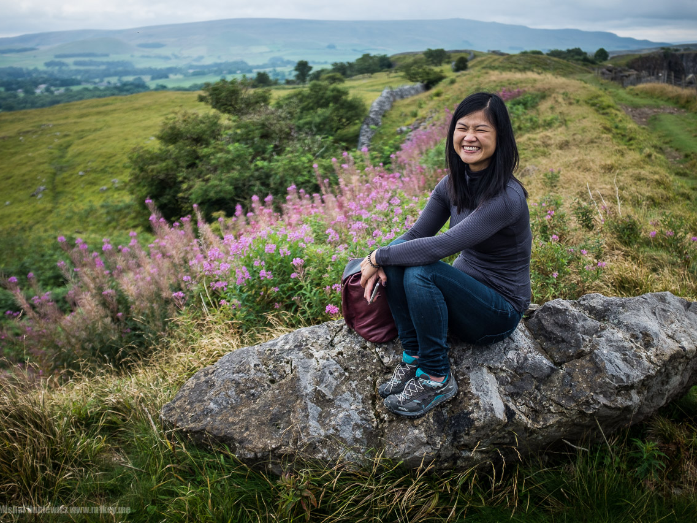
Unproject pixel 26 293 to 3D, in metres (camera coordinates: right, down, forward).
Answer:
(-7.71, 0.78, 9.59)

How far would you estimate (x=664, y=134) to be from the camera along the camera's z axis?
1348 cm

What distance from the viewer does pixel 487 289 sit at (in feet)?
8.48

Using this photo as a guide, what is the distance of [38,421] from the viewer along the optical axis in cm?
322

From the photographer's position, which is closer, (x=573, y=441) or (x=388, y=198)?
(x=573, y=441)

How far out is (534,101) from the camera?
17931 millimetres

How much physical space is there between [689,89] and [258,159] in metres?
22.5

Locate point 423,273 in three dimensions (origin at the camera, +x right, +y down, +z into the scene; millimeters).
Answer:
(477, 77, 2490)

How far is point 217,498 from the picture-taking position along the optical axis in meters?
2.45

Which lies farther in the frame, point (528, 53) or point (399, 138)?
point (528, 53)

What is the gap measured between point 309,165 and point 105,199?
1984 centimetres

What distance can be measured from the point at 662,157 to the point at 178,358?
1272 centimetres

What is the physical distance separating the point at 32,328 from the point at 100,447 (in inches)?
124

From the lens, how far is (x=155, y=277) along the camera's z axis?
5097mm

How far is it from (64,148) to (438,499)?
4604 centimetres

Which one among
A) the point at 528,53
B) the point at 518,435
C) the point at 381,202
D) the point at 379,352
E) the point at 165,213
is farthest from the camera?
the point at 528,53

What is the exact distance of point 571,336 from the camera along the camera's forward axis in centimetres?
284

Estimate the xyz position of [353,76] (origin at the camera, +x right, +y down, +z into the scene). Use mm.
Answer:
(766, -27799, 59333)

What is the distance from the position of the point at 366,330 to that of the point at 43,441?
8.57 ft

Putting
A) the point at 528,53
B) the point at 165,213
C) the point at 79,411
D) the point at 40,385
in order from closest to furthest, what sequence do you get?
1. the point at 79,411
2. the point at 40,385
3. the point at 165,213
4. the point at 528,53

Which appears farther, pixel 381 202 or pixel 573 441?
pixel 381 202

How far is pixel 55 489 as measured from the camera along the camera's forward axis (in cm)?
279

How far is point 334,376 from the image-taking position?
112 inches
